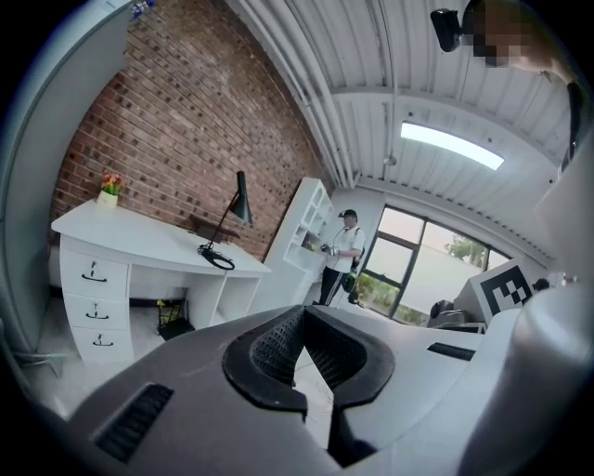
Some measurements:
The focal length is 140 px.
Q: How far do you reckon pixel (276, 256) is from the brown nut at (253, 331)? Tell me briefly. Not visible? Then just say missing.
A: missing
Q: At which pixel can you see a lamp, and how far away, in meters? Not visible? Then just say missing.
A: (238, 197), 0.68 metres
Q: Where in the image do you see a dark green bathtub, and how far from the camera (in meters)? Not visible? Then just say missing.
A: missing
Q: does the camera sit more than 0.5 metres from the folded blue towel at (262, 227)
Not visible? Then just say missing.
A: missing
